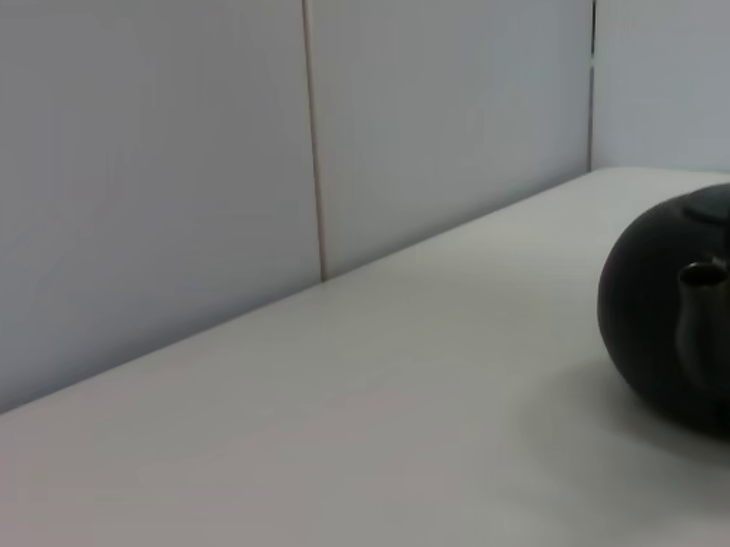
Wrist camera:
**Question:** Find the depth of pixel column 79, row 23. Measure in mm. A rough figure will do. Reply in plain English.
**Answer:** That's 407 mm.

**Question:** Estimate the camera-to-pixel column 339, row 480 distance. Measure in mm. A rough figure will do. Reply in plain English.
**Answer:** Maybe 335 mm.

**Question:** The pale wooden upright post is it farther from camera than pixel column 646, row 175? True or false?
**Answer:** I can't see the pale wooden upright post here.

